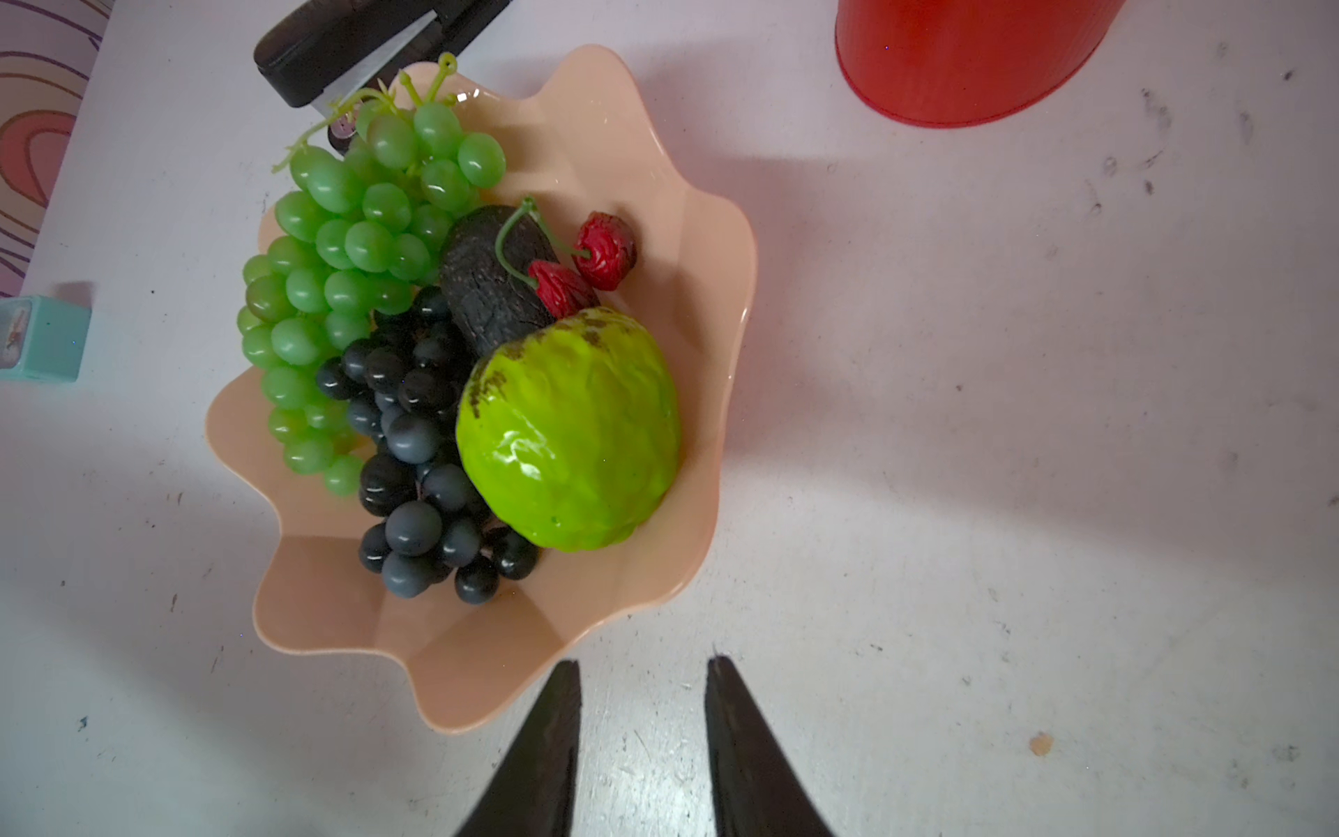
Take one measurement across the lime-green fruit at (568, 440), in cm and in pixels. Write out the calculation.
Actual span ≈ 6.7 cm
Endpoints: (473, 482), (677, 393)
Span in the image = √((677 − 473)² + (482 − 393)²) = 223 px
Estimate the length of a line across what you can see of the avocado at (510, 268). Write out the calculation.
Actual span ≈ 4.9 cm
Endpoints: (445, 299), (553, 248)
Span in the image = √((553 − 445)² + (299 − 248)²) = 119 px
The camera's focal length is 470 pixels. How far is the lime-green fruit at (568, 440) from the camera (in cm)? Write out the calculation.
Distance from the camera = focal length × actual span / span in the image = 470 × 6.7 / 223 = 14.1 cm
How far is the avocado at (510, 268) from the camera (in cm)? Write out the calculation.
Distance from the camera = focal length × actual span / span in the image = 470 × 4.9 / 119 = 19.4 cm
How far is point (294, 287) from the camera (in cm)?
19.6
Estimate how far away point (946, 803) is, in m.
0.168
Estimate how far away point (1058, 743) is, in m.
0.161
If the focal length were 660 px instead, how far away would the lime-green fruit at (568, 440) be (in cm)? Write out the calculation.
Distance from the camera = focal length × actual span / span in the image = 660 × 6.7 / 223 = 19.8 cm
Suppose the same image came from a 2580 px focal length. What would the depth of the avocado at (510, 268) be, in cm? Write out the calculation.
Distance from the camera = focal length × actual span / span in the image = 2580 × 4.9 / 119 = 106.2 cm
